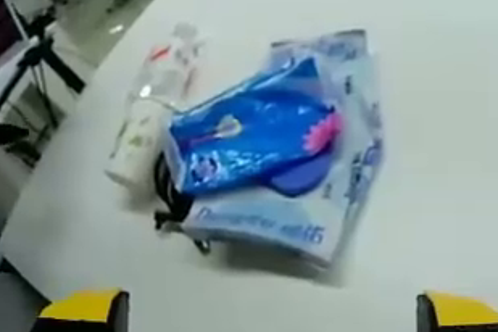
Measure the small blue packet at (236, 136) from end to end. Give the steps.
True size ≈ 13.1 cm
Opposite edges: (169, 167), (325, 98)
Size in pixels = √((325 - 169)² + (167 - 98)²) = 171 px
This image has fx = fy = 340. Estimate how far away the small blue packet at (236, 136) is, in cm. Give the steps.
Distance = focal length × true size / size in pixels = 340 × 13.1 / 171 = 26.0 cm
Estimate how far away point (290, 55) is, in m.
0.33
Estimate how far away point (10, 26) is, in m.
0.50
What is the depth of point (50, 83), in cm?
170.6
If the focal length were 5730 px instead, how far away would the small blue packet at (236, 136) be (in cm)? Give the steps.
Distance = focal length × true size / size in pixels = 5730 × 13.1 / 171 = 439.0 cm
